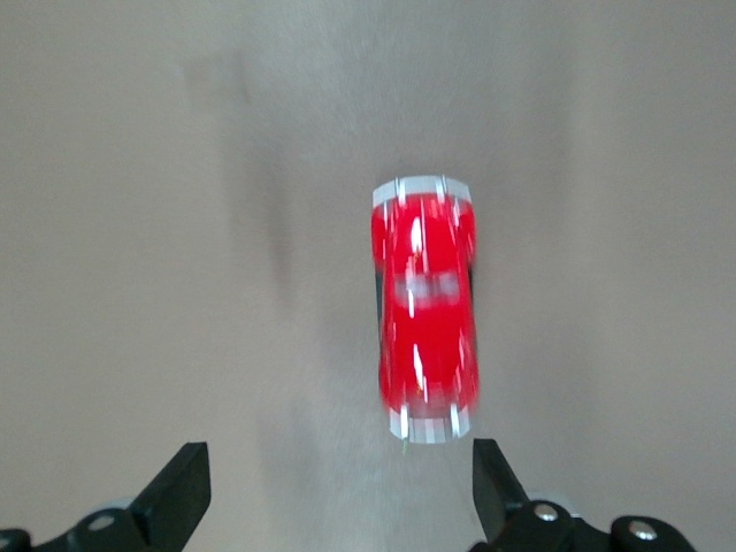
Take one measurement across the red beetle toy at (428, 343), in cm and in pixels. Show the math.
Actual span ≈ 11.7 cm
Opposite edges: (421, 176), (433, 443)
Apparent span = √((433 − 421)² + (443 − 176)²) = 267 px
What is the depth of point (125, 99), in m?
0.208
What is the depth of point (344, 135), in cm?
20.5
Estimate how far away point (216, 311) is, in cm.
22.2
